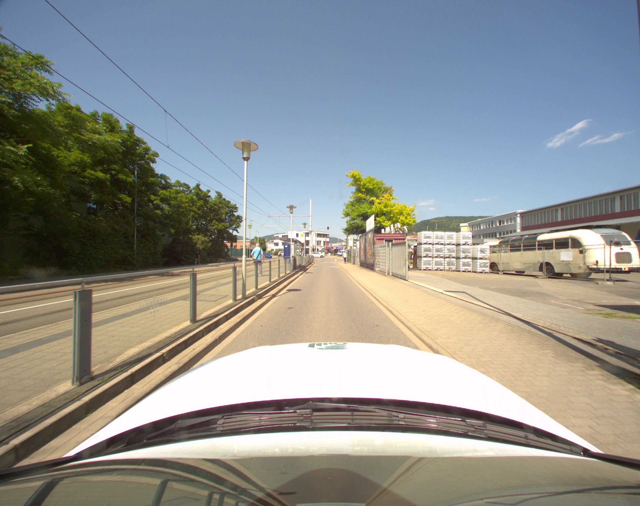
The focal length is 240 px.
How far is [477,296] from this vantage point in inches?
321

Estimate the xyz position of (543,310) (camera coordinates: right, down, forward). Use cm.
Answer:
(570, 152, 623)

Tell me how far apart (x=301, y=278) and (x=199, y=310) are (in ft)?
30.8

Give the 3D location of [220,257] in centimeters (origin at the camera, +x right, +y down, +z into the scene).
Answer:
(-1745, 93, 4012)

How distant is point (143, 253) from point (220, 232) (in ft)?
40.6

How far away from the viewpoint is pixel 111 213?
71.8ft

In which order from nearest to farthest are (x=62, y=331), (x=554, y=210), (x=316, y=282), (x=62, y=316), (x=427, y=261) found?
(x=62, y=331) < (x=62, y=316) < (x=316, y=282) < (x=427, y=261) < (x=554, y=210)

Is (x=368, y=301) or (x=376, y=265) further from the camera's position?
(x=376, y=265)

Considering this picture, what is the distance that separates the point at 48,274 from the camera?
14593mm

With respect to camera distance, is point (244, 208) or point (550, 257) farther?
point (550, 257)

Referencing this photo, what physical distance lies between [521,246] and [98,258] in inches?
1217

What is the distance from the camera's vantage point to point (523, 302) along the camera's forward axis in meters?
7.31

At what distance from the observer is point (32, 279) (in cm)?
1358

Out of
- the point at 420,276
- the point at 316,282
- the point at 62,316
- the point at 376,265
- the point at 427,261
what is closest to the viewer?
the point at 62,316

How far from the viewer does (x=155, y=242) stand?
23.4m

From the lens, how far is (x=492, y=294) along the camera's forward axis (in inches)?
345

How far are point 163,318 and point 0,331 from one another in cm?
298

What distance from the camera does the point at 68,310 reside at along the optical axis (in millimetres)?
6042

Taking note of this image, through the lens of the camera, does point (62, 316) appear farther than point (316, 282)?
No

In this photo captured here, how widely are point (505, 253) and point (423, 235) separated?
6178 mm

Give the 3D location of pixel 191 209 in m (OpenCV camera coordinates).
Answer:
(-17.20, -5.37, 31.03)

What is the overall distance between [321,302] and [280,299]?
1.48 metres

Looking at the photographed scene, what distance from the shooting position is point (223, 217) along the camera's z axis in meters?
35.4
